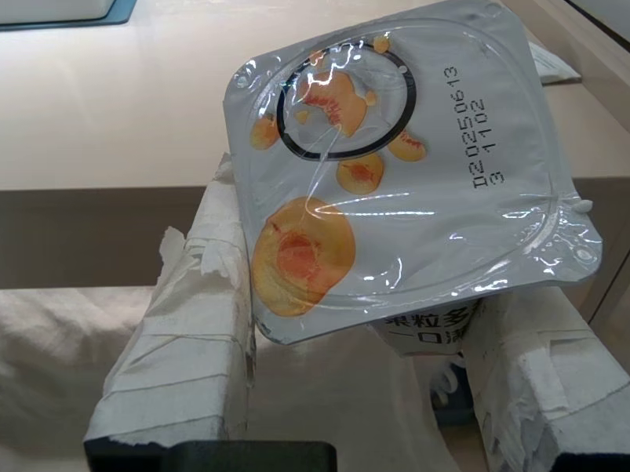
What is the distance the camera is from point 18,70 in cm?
45.0

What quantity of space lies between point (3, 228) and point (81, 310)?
0.34 meters

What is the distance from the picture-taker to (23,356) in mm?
637

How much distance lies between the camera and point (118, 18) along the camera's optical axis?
539mm

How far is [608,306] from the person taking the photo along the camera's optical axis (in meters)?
0.43

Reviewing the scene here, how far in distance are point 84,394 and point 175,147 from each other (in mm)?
453

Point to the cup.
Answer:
[399,171]

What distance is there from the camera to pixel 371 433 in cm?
64.8

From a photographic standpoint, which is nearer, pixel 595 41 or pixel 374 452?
pixel 595 41

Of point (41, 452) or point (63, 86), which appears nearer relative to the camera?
point (63, 86)

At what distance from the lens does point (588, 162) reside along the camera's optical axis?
0.34 m

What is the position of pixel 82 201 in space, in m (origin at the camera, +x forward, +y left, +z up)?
(0.322, 0.149, 0.023)

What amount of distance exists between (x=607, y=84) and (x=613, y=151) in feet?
0.25

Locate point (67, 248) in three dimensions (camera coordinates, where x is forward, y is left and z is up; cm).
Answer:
(35.2, 17.3, -0.9)

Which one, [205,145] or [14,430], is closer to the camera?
[205,145]

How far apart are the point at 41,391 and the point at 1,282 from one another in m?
0.34

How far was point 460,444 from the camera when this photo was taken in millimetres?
694

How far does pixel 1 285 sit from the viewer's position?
0.38m
